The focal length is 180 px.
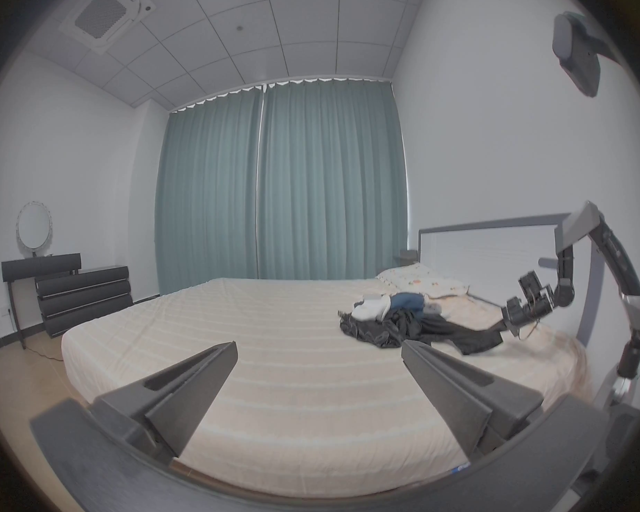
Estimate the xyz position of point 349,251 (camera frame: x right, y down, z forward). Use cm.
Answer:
(31.7, -5.3, 194.4)

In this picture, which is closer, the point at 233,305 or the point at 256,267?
the point at 233,305

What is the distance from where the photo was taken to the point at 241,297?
1.094 metres

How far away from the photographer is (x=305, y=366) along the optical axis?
0.459m

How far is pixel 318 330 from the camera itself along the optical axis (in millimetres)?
677

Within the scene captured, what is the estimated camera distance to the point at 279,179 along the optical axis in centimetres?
189.9

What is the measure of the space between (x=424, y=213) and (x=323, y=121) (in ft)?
5.090

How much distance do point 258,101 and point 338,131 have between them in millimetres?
1149

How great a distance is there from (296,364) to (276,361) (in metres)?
0.062

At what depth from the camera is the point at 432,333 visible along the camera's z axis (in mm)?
560

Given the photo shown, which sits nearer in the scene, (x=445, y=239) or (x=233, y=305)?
(x=233, y=305)

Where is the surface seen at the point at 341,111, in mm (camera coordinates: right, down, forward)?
(267, -1737, 1802)

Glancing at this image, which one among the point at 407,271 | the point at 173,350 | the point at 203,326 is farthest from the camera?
the point at 407,271

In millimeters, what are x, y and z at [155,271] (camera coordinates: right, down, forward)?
(-2385, 218, 2018)

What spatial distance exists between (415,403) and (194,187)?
2733 millimetres

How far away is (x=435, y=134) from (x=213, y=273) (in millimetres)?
2707

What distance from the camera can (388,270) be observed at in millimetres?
1509

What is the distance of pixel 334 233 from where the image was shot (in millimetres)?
1933

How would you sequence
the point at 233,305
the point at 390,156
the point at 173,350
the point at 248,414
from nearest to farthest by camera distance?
the point at 248,414
the point at 173,350
the point at 233,305
the point at 390,156

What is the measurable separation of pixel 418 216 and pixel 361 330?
1.465 meters

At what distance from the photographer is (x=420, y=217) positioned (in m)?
1.586

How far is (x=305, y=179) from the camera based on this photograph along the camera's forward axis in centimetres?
189.1

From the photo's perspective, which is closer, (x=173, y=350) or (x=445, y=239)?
(x=173, y=350)
